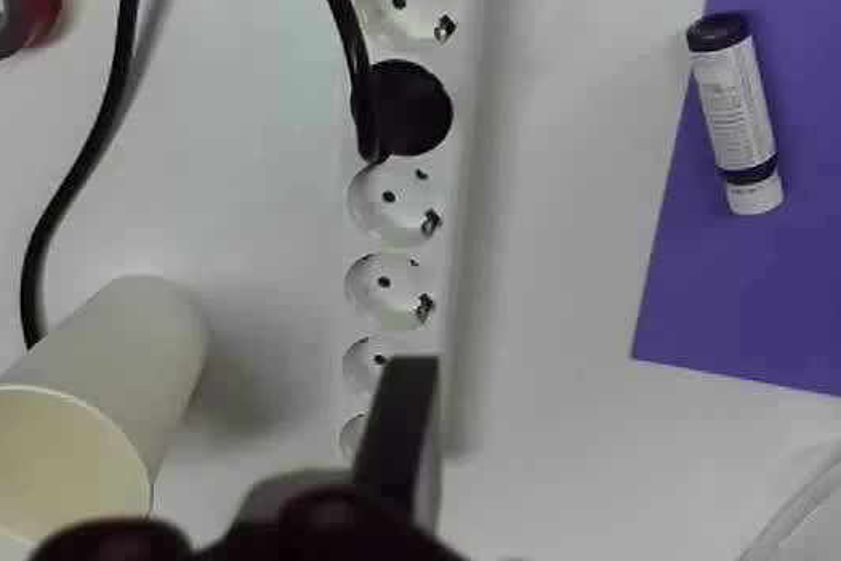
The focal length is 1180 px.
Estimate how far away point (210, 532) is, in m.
0.637
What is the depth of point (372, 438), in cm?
13.2
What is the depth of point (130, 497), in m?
0.477
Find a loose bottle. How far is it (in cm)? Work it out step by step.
Location: (736, 113)
Endpoints: (712, 15), (755, 216)
Apparent size = √((755 - 712)² + (216 - 15)²) = 206 px
True size ≈ 8.3 cm
Distance = focal length · true size / apparent size = 1180 · 8.3 / 206 = 47.5 cm
